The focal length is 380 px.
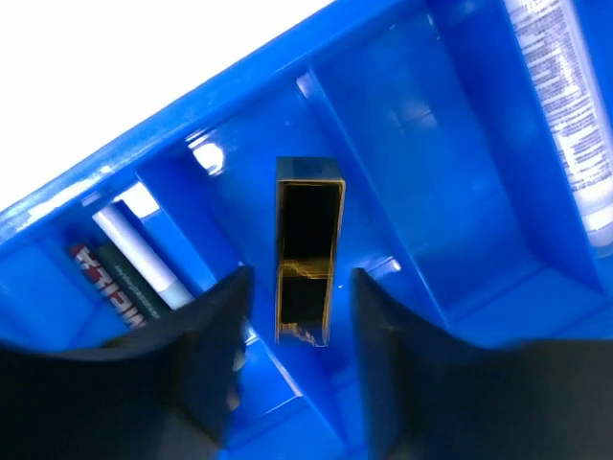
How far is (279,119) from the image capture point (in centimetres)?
20.7

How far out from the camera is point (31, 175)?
0.20 meters

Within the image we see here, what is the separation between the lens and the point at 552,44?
0.574 ft

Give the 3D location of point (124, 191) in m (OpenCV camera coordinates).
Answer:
(-0.103, -0.019, 0.202)

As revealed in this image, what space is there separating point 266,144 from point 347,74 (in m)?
0.06

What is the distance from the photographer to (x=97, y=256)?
0.20 meters

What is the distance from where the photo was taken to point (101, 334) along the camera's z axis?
0.20 meters

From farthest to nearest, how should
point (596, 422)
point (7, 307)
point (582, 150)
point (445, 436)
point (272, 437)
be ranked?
1. point (272, 437)
2. point (582, 150)
3. point (7, 307)
4. point (445, 436)
5. point (596, 422)

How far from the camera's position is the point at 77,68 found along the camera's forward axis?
190mm

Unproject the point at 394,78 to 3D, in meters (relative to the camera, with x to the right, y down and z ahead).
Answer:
(0.043, -0.082, 0.206)

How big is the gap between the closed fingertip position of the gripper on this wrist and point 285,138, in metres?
0.09

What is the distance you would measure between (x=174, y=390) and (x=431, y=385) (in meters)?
0.06

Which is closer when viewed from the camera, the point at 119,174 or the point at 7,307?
the point at 119,174

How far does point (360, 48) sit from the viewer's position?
7.86 inches

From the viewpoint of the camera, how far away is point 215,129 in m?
0.20

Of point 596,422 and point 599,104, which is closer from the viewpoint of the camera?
point 596,422

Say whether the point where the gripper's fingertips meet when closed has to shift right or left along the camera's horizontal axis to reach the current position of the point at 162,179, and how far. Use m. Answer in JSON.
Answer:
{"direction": "left", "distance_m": 0.063}

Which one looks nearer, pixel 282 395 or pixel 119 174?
pixel 119 174

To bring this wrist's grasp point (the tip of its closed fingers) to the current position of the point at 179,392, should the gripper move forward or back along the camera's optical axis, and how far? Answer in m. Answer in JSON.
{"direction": "back", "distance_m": 0.061}

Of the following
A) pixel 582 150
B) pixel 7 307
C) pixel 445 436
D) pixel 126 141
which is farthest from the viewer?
pixel 582 150

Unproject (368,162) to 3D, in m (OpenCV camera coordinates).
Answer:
(0.031, -0.038, 0.218)

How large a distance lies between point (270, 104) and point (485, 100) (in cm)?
11.6

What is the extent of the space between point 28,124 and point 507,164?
0.26 meters

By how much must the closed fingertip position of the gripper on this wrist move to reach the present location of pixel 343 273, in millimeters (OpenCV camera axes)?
(24, 10, 89)

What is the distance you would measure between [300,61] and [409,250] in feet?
0.46

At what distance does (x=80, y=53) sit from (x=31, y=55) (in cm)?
2.4

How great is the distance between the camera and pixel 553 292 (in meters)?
0.22
